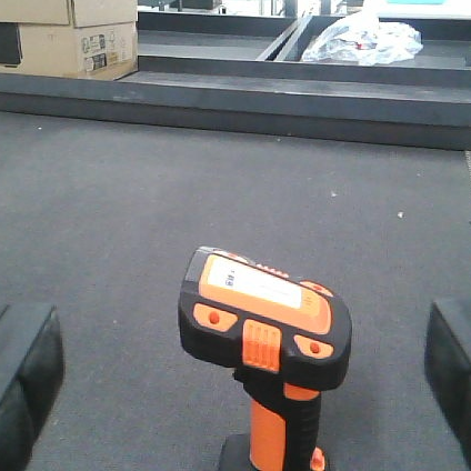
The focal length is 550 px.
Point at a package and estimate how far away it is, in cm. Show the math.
Pixel: (362, 40)
Edge pixels: (319, 35), (420, 42)
Apparent span = √((420 − 319)² + (42 − 35)²) = 101 px
Physical span ≈ 29.7 cm
Distance = focal length × physical span ÷ apparent span = 550 × 29.7 ÷ 101 = 161.7 cm
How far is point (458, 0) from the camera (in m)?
2.134
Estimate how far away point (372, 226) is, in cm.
69.2
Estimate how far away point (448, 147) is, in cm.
87.5
